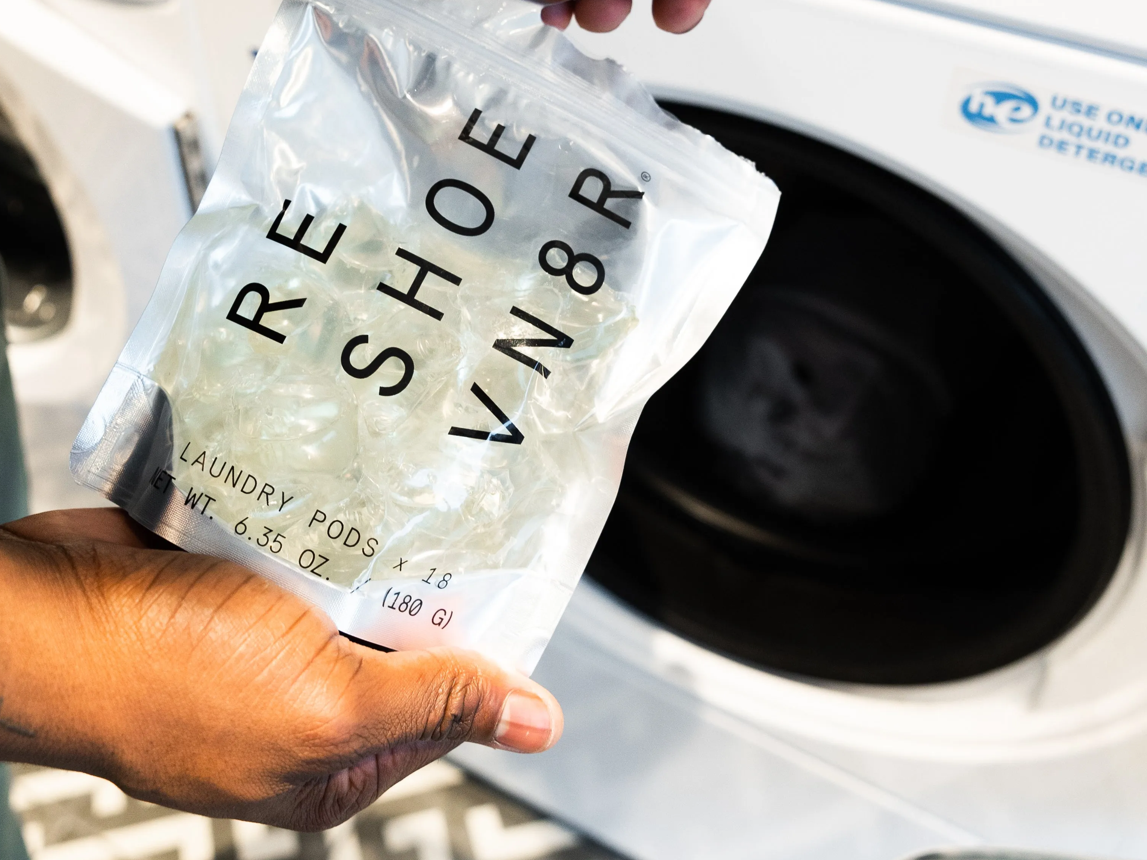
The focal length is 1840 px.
For the bag of laundry pods, the width is 14.0 cm.
Relative to the camera, the bag of laundry pods sits at a depth of 50.9 cm.
